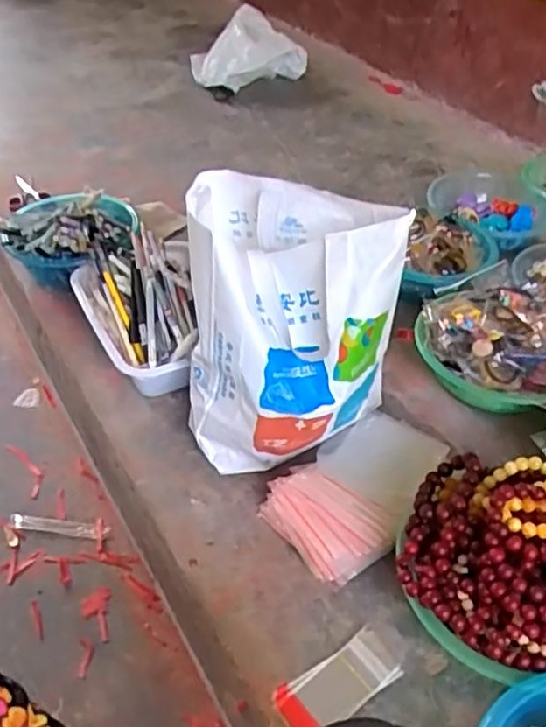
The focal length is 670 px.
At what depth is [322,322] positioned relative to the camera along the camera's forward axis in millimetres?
738

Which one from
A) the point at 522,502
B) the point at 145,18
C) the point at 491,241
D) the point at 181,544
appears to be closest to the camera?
the point at 522,502

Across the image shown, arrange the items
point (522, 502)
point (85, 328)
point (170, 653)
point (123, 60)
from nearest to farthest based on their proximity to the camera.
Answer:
point (522, 502)
point (170, 653)
point (85, 328)
point (123, 60)

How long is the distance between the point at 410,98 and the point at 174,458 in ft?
4.472

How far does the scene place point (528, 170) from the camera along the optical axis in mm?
1380

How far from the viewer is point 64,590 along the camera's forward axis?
93.3 cm

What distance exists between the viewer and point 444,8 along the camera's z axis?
1.629 metres

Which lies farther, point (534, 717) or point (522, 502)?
point (522, 502)

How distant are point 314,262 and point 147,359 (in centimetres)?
30.9

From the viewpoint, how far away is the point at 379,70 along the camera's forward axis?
78.67 inches

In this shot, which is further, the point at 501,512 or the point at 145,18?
the point at 145,18

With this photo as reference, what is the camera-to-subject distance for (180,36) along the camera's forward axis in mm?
2138

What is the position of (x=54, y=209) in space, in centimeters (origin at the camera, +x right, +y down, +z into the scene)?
(-39.8, -28.1, 122.1)

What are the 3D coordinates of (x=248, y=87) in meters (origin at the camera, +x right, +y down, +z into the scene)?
(-0.065, -0.745, 1.796)

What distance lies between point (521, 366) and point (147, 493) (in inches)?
20.22

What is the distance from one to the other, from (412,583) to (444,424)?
32.1cm

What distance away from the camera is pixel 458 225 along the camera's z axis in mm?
1141

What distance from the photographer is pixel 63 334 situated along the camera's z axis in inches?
41.11

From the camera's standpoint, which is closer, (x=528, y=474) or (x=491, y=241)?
(x=528, y=474)

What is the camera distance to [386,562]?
29.80 inches

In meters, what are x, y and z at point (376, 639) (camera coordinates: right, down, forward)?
(0.107, 0.285, 0.693)

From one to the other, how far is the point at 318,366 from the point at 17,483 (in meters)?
0.597

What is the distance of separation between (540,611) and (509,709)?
87 millimetres
